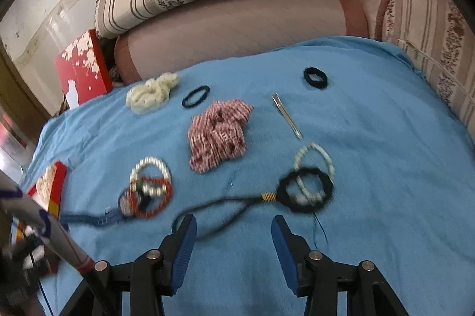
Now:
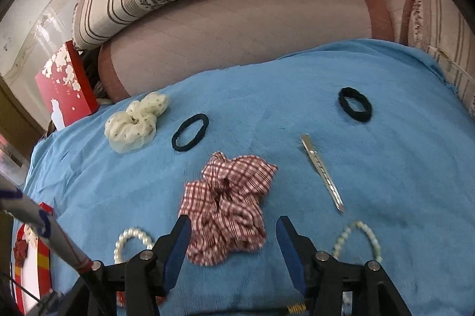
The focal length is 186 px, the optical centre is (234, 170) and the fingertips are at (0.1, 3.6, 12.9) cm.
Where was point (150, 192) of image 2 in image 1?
[164, 133]
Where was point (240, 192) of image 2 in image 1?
[228, 119]
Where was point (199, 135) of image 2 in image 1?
[202, 98]
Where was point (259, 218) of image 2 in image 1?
[241, 134]
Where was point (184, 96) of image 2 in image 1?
[190, 77]
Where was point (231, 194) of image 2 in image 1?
[222, 120]
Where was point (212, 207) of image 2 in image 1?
[210, 127]
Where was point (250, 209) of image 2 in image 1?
[235, 127]
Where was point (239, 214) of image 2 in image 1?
[228, 129]
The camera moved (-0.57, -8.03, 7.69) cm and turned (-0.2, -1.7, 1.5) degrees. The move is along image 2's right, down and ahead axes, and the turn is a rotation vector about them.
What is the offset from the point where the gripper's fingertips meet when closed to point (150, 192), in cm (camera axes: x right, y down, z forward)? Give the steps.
In image 1: (164, 133)
Lens distortion: too large to triangulate
Depth by eye ≈ 19.8 cm
Right of the camera ≈ -9.7 cm
Down from the camera ≈ 2.6 cm
From the fingertips = (right, down, depth) − fingertips = (-9.7, 2.6, 19.8) − (0.1, 3.6, 12.9) = (-9.8, -1.0, 6.9) cm
Would closing now pinch that exact spot? no
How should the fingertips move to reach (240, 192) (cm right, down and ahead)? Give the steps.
In image 1: (228, 119)
Lens distortion: small
With the camera's turn undone = (228, 119) rotated by (0.2, 1.7, -1.5) degrees = (232, 118)
Shift in y = 118 − 192 = -74 px
Pixels from centre = 118 − 170 = -52 px
Depth = (focal length × move down − pixels from centre × move ahead) ÷ shift = (186 × (-8.03) − (-52) × 7.69) ÷ (-74) = (-1493.58 − (-399.88)) ÷ (-74) = -1093.7 ÷ (-74) = 14.8 cm
Right of the camera = (x − centre x) × depth ÷ focal length = (240 − 234) × 14.8 ÷ 186 = 0.5 cm
Down from the camera = (y − centre y) × depth ÷ focal length = (192 − 170) × 14.8 ÷ 186 = 1.8 cm
From the fingertips = (right, down, depth) − fingertips = (0.5, 1.8, 14.8) − (0.1, 3.6, 12.9) = (0.4, -1.8, 1.9) cm
Would closing now pinch that exact spot? no
